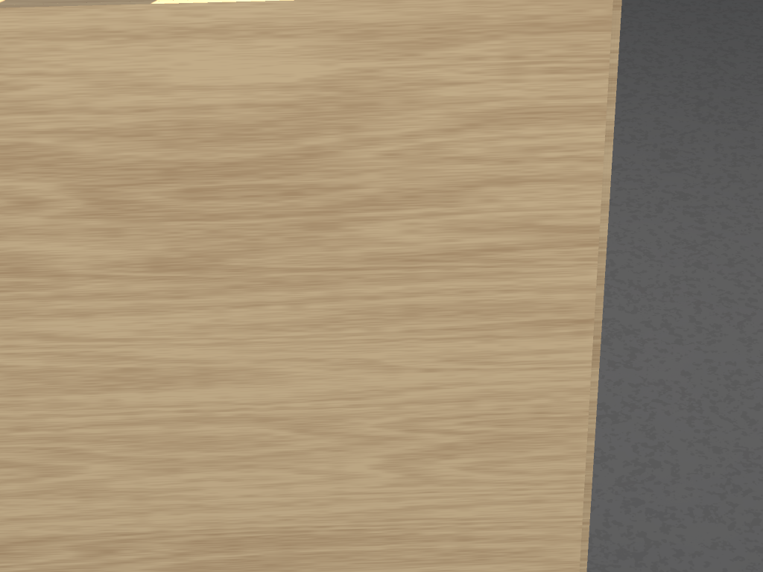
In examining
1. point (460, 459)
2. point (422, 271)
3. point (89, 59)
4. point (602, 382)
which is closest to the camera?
point (89, 59)

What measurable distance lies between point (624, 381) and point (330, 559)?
63.2 cm

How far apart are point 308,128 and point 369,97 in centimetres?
4.0

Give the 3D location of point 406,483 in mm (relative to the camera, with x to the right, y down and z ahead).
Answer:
(16, 129, 1220)

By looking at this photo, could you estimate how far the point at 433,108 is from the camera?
1.080m

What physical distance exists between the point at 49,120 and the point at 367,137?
7.23 inches

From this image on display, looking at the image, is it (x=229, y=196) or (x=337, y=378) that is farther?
(x=337, y=378)

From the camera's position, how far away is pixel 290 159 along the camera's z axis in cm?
109.3

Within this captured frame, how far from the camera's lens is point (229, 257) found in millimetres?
1125

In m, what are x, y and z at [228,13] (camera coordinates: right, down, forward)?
(-0.086, -0.152, 1.044)

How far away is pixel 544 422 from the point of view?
119.9 cm

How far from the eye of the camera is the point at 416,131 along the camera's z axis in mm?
1087

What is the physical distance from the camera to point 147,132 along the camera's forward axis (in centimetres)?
108.0

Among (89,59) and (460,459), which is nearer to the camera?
(89,59)

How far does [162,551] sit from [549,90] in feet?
1.349

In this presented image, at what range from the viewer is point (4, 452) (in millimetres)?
1192

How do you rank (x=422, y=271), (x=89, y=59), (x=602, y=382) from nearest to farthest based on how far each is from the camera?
(x=89, y=59) < (x=422, y=271) < (x=602, y=382)

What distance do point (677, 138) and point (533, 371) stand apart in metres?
1.138

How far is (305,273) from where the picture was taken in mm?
1134

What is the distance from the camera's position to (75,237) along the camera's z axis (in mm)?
1113

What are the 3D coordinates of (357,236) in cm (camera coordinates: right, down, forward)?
(-1.5, -3.0, 112.2)

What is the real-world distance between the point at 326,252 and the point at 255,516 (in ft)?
0.676
